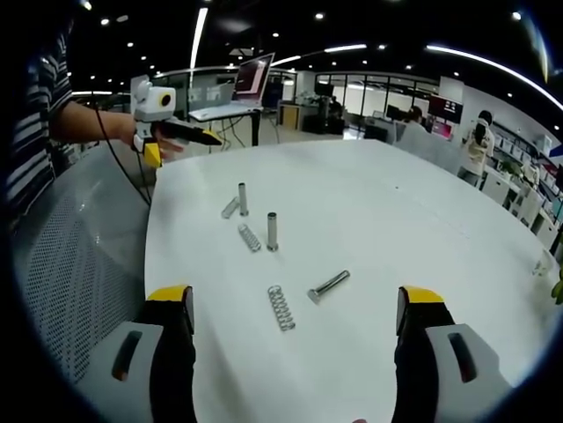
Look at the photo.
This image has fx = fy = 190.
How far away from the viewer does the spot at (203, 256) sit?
about 23.7 centimetres
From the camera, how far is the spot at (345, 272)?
about 22.1 centimetres
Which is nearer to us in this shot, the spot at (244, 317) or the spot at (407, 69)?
the spot at (244, 317)
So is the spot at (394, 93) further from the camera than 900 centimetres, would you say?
no
